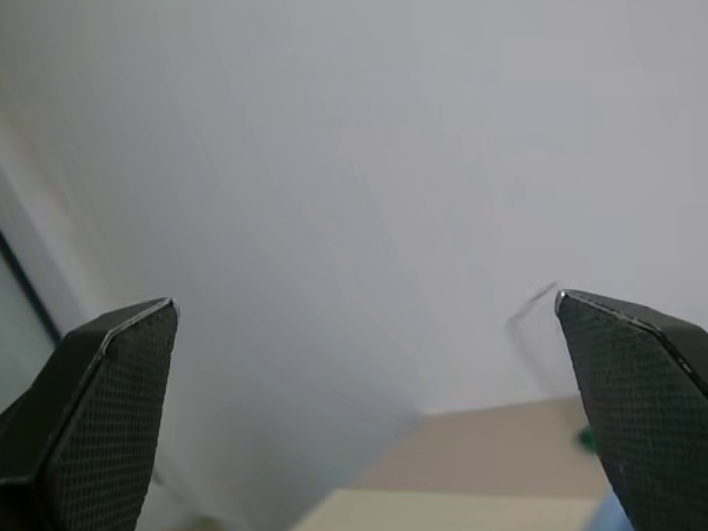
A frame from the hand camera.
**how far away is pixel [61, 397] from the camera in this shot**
Maybe 6.1 cm.

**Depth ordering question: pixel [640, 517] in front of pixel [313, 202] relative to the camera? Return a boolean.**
True

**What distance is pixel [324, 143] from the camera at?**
Depth: 80.1 cm.

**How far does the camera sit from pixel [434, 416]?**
About 86.0 cm.

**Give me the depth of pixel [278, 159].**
Maybe 87.0 cm.

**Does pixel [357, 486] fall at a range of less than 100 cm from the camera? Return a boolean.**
True

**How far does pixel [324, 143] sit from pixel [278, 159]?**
Somewhere around 10.3 cm.

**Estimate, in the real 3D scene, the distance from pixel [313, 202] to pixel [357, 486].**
They're about 42.9 cm apart.

